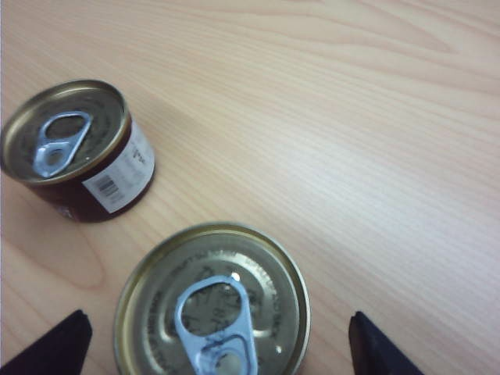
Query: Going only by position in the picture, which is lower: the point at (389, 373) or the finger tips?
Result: In the picture, the point at (389, 373) appears lower than the finger tips.
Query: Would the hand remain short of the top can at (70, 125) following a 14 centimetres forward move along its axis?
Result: no
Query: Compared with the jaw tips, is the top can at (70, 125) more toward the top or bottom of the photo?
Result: The top can at (70, 125) is closer to the top edge than the jaw tips.
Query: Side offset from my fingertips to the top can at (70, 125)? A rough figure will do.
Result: The side-to-side move that centers the gripper on the top can at (70, 125) is 7 centimetres left.
